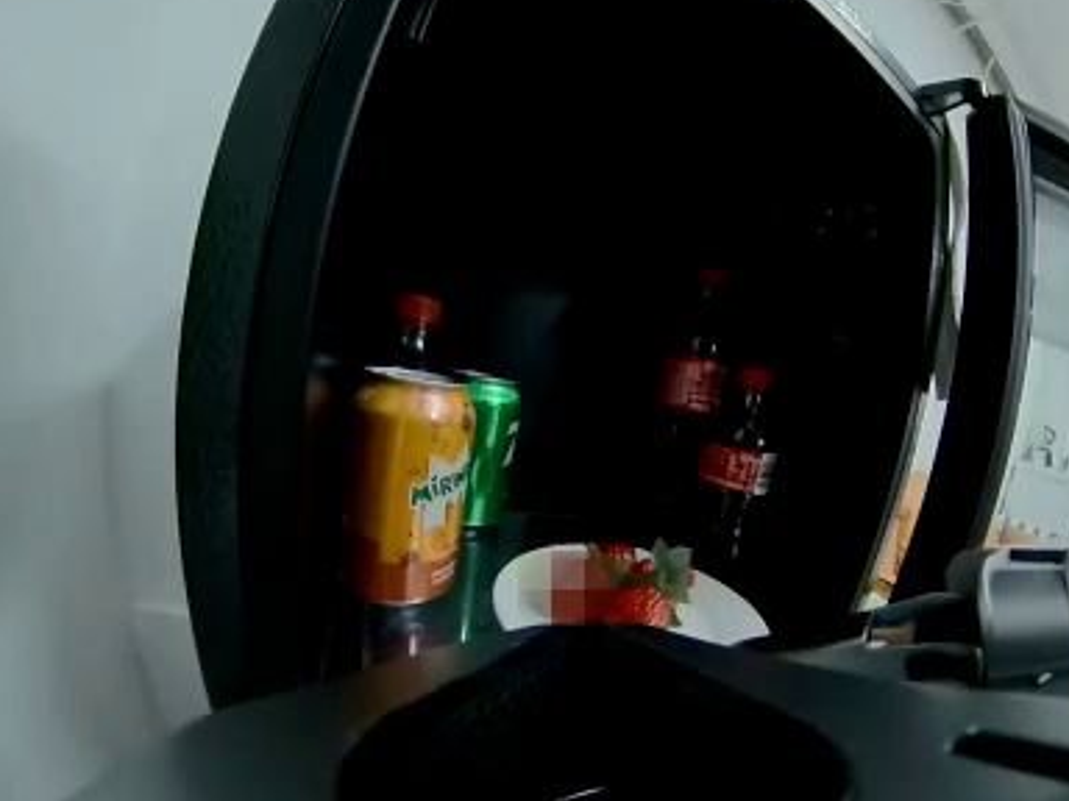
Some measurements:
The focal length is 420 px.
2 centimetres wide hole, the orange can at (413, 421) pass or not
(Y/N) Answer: N
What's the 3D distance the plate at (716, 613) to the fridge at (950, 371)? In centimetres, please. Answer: Just about 23.4 centimetres.
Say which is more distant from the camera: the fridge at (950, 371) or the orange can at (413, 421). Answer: Looks like the fridge.
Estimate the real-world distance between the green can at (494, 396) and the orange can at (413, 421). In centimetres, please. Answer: About 12.1 centimetres apart.
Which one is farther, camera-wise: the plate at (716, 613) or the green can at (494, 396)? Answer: The green can sits farther back.
